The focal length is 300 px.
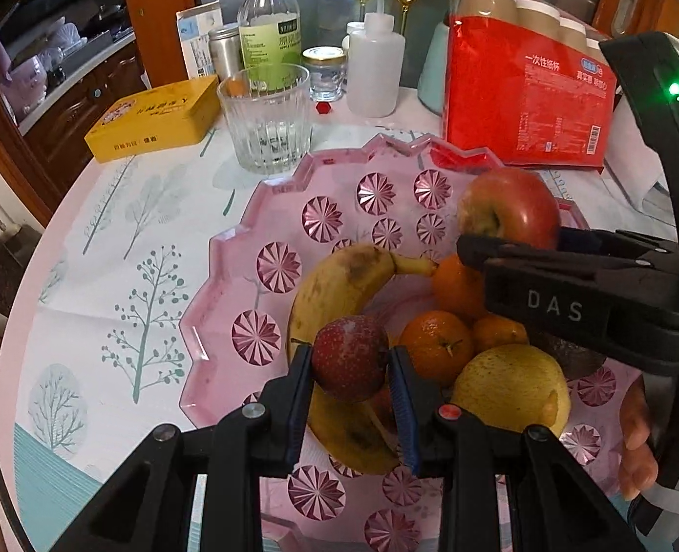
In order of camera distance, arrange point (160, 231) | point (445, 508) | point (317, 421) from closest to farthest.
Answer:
point (445, 508), point (317, 421), point (160, 231)

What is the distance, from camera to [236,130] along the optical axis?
9.03 inches

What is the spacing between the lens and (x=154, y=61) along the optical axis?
0.339 meters

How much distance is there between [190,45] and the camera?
0.290m

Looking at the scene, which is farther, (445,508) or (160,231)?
(160,231)

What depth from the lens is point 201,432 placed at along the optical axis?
0.072 meters

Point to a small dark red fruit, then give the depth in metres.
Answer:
(350, 359), 0.099 metres

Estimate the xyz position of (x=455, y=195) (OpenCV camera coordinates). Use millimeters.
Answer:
(86, -60, 206)

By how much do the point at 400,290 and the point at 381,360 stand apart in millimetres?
107

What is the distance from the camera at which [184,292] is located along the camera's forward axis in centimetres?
20.8

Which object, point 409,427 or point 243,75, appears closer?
point 409,427

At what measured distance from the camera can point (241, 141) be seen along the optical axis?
0.240 m

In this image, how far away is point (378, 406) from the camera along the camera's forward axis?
133mm

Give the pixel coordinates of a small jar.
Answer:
(324,73)

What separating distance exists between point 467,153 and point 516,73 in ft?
0.384

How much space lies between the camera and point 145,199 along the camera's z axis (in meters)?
0.258

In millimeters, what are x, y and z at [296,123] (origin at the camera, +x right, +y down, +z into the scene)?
(-39, -135, 241)

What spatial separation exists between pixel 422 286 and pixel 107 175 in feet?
1.273

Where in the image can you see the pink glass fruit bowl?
(231, 290)

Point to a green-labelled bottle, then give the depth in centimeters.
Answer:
(270, 31), 24.2 centimeters

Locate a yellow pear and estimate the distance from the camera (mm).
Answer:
[512, 391], 108 mm

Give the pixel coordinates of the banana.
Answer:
(334, 290)

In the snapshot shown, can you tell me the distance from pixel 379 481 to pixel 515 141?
30.9 centimetres
